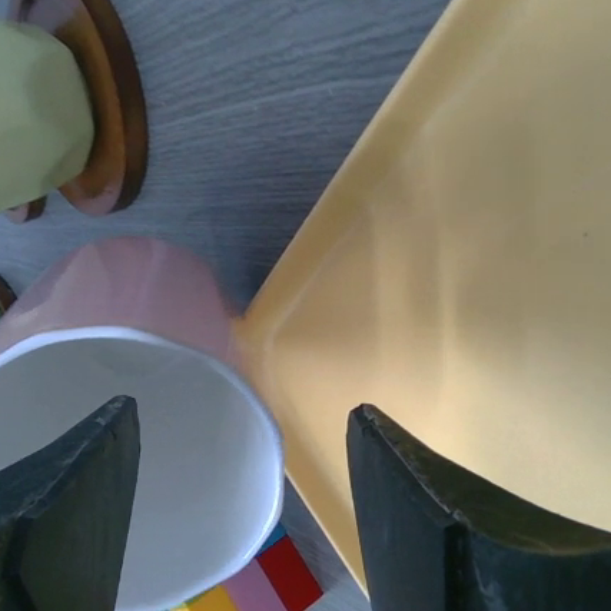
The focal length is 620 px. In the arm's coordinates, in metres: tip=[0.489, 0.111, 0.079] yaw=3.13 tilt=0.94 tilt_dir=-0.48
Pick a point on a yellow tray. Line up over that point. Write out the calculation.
Yellow tray: at (567, 281)
Spot straight below the gripper: (396, 335)
Error right in the picture ≈ 0.044 m
Error up in the picture ≈ 0.034 m
Picture right, in the arm's axes = (cos(yaw), sin(yaw)) = (cos(3.13), sin(3.13)) = (-1.000, 0.012)
Picture up, in the arm's axes = (-sin(yaw), cos(yaw)) = (-0.012, -1.000)
Move = error right · picture right + error up · picture up = 0.044 · (-1.000, 0.012) + 0.034 · (-0.012, -1.000) = (-0.044, -0.033) m
Goal = tip + move = (0.489, 0.111) + (-0.044, -0.033) = (0.445, 0.078) m
Length of the move = √((-0.044)² + (-0.033)²) = 0.055 m
Lined up before the move (within 0.02 m)? 0.055 ≥ 0.02, so no
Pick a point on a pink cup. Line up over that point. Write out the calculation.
Pink cup: at (116, 328)
Spot straight below the gripper: (396, 335)
Error right in the picture ≈ -0.010 m
Error up in the picture ≈ 0.027 m
Picture right, in the arm's axes = (cos(yaw), sin(yaw)) = (cos(3.13), sin(3.13)) = (-1.000, 0.012)
Picture up, in the arm's axes = (-sin(yaw), cos(yaw)) = (-0.012, -1.000)
Move = error right · picture right + error up · picture up = -0.010 · (-1.000, 0.012) + 0.027 · (-0.012, -1.000) = (0.010, -0.027) m
Goal = tip + move = (0.489, 0.111) + (0.010, -0.027) = (0.499, 0.084) m
Length of the move = √(0.010² + (-0.027)²) = 0.029 m
Lined up before the move (within 0.02 m)? 0.029 ≥ 0.02, so no
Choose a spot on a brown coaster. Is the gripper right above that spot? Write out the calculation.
Brown coaster: at (82, 20)
Spot straight below the gripper: (396, 335)
Error right in the picture ≈ -0.152 m
Error up in the picture ≈ 0.079 m
Picture right, in the arm's axes = (cos(yaw), sin(yaw)) = (cos(3.13), sin(3.13)) = (-1.000, 0.012)
Picture up, in the arm's axes = (-sin(yaw), cos(yaw)) = (-0.012, -1.000)
Move = error right · picture right + error up · picture up = -0.152 · (-1.000, 0.012) + 0.079 · (-0.012, -1.000) = (0.151, -0.081) m
Goal = tip + move = (0.489, 0.111) + (0.151, -0.081) = (0.640, 0.030) m
Length of the move = √(0.151² + (-0.081)²) = 0.171 m
Lined up (within 0.02 m)? 0.171 ≥ 0.02, so no
